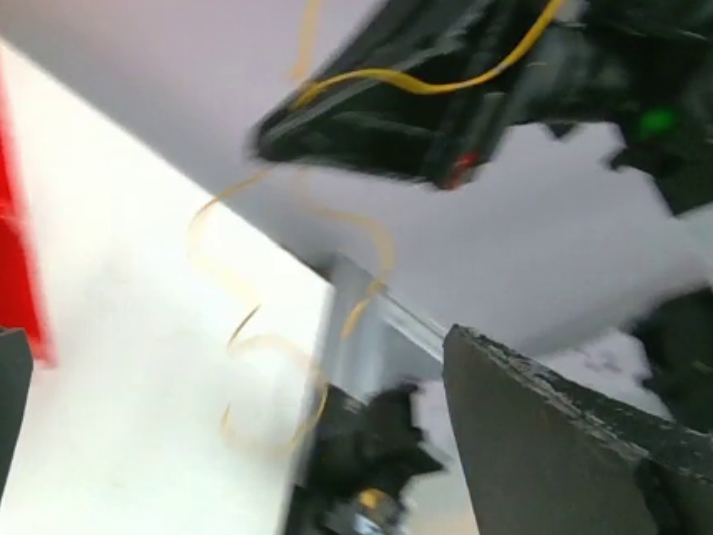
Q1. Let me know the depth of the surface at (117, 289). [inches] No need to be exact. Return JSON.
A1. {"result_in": 27}

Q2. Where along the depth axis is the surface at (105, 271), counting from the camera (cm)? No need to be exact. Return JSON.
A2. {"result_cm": 69}

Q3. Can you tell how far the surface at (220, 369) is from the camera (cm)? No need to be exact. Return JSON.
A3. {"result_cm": 74}

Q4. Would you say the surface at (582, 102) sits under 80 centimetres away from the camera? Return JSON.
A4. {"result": true}

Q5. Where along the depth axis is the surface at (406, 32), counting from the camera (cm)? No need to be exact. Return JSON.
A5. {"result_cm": 30}

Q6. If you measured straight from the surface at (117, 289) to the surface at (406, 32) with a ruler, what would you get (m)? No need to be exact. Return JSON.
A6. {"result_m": 0.49}

